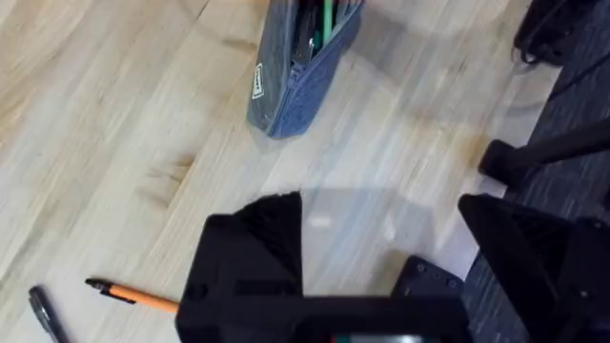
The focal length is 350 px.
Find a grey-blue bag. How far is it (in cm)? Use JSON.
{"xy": [291, 85], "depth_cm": 35.0}
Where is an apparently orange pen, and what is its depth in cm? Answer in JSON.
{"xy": [115, 291], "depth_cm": 41.0}
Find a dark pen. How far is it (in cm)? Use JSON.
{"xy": [39, 301], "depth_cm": 40.8}
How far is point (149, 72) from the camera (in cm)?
44.7
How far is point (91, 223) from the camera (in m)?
0.425
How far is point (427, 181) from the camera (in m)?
0.426
